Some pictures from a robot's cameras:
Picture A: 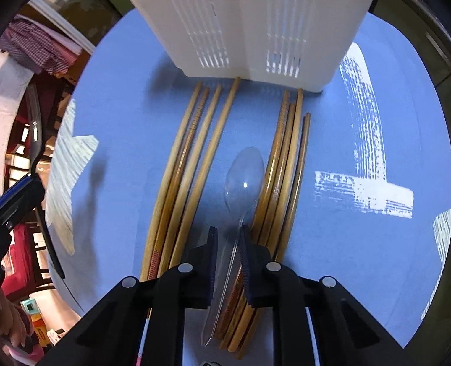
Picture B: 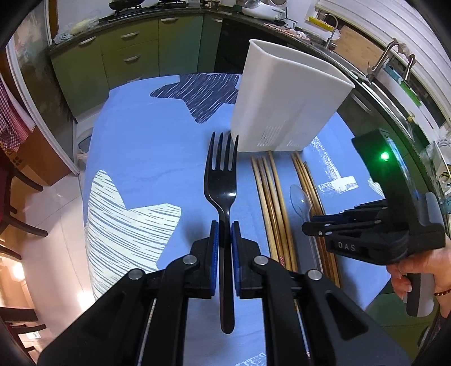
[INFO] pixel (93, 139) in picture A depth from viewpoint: 168 mm
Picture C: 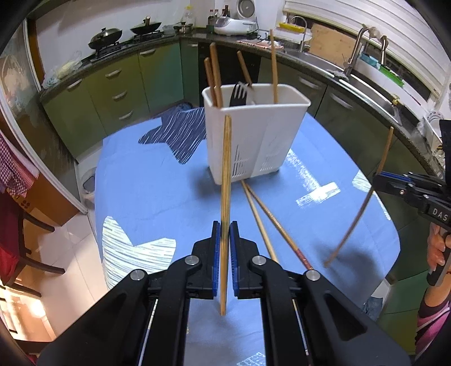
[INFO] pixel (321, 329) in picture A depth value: 46 mm
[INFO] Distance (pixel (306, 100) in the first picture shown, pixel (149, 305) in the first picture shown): 177 mm
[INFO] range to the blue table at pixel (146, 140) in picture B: 248 mm
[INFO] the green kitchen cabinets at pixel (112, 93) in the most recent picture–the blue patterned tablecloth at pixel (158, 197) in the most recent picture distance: 1353 mm
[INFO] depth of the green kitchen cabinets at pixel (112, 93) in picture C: 1062 mm
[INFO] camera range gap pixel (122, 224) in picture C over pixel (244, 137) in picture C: 36 mm
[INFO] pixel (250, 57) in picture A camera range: 109 mm
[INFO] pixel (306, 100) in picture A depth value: 134 mm
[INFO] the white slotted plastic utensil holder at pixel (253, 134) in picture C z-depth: 222 mm
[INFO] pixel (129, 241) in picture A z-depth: 144 mm
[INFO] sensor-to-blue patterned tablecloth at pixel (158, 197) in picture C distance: 290 mm
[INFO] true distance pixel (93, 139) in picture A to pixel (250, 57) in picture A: 186 mm
